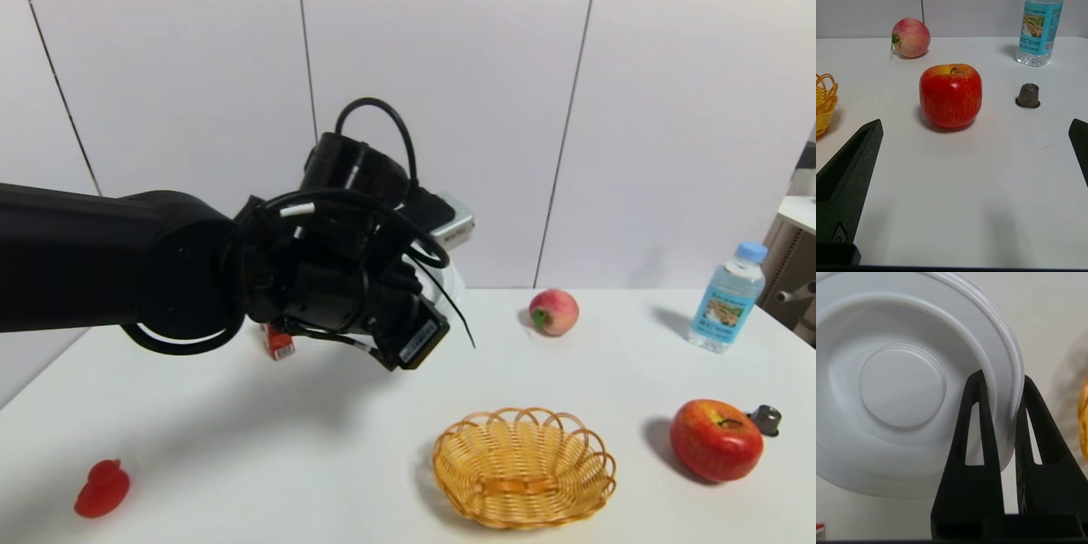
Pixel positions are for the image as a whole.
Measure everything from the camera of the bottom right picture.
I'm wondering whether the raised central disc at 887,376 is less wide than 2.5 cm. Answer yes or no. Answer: No
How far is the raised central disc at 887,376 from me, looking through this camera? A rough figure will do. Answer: 7 in
